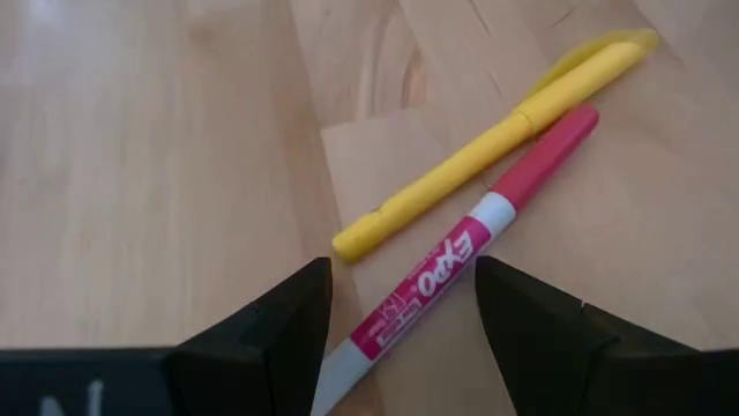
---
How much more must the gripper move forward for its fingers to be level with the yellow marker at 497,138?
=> About 3 centimetres.
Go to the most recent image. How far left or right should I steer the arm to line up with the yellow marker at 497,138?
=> Right by 3 centimetres.
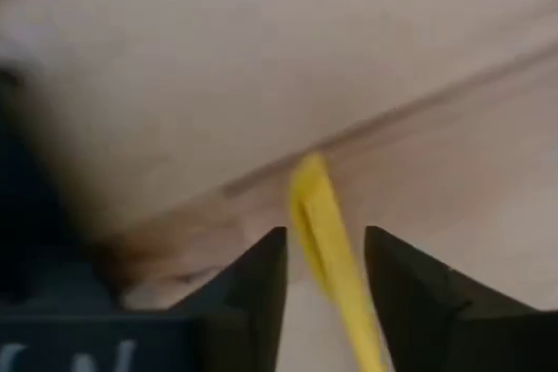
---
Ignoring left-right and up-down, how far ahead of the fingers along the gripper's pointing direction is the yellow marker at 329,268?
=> About 1 centimetre.
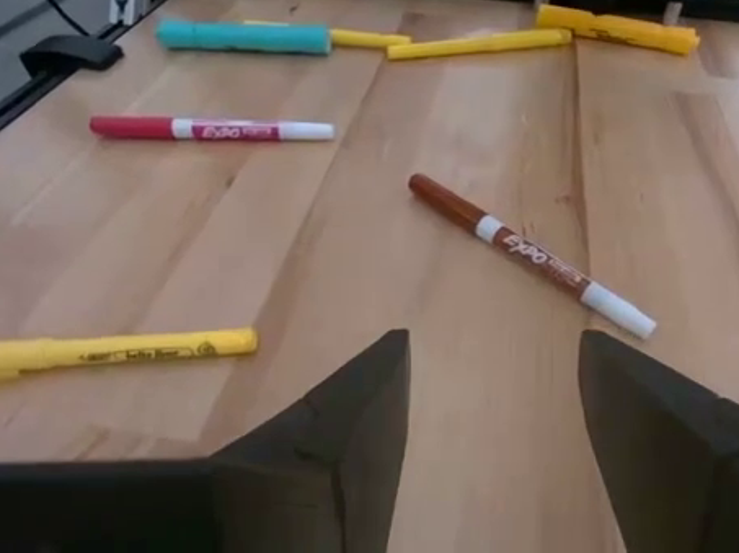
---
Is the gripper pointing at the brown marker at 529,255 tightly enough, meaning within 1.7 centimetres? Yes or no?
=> No.
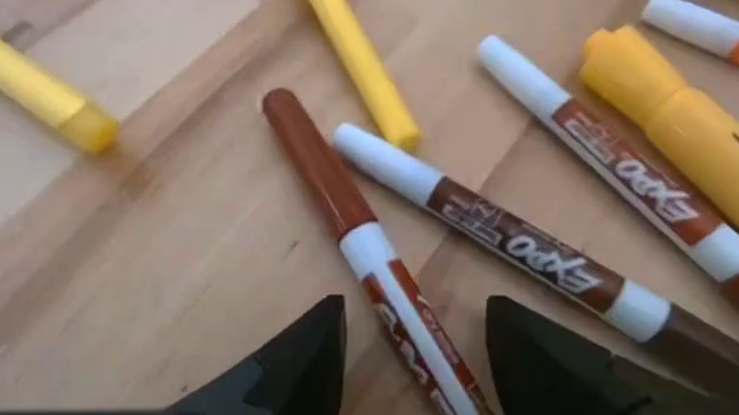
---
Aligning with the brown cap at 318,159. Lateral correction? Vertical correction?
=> Left by 2 centimetres, up by 3 centimetres.
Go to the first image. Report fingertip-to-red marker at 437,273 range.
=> About 1 centimetre.
